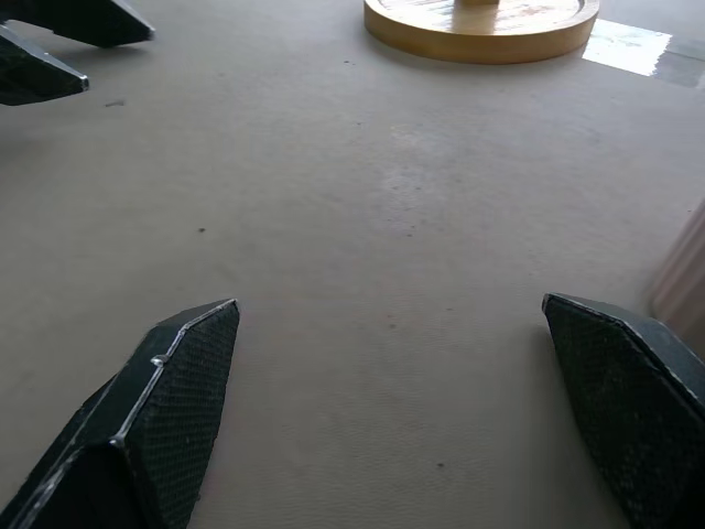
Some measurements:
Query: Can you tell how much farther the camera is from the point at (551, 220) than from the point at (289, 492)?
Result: about 50 millimetres
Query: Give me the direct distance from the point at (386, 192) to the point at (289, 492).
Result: about 94 millimetres
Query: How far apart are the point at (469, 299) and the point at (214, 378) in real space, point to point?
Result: about 66 millimetres
